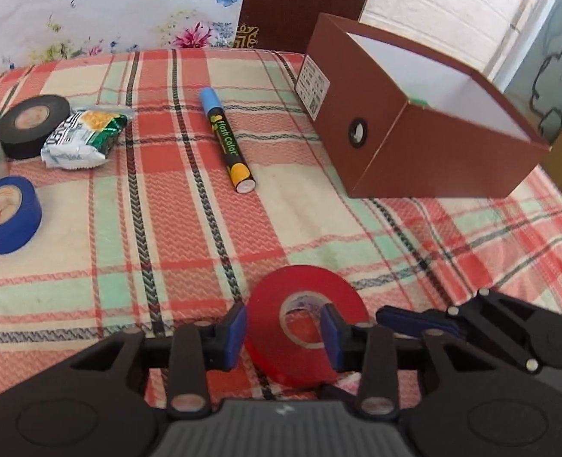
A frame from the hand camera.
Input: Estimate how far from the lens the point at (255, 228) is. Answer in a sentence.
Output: The camera is 8.7 inches from the point at (255, 228).
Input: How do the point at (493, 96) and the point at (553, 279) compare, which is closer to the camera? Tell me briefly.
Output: the point at (553, 279)
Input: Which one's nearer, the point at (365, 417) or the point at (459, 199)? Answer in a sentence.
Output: The point at (365, 417) is nearer the lens.
